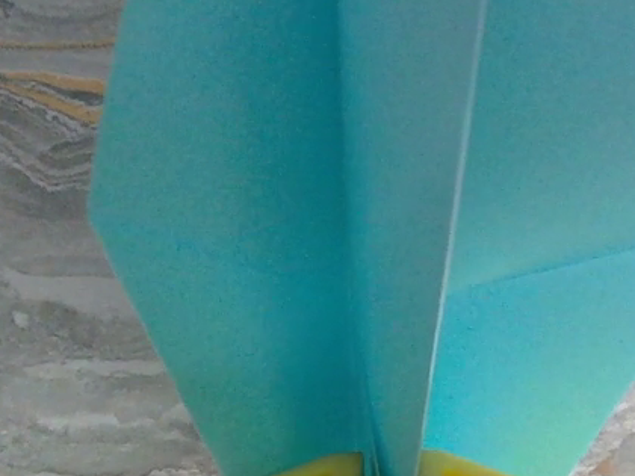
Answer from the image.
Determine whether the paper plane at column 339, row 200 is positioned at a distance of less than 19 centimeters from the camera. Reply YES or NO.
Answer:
YES
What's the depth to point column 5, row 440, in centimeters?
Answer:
10.9 centimeters
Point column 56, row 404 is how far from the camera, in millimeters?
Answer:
108 millimeters
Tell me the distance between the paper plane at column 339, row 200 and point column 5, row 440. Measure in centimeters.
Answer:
7.5 centimeters
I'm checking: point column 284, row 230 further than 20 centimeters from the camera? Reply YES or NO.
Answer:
NO
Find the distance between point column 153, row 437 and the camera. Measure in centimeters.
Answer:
11.0 centimeters
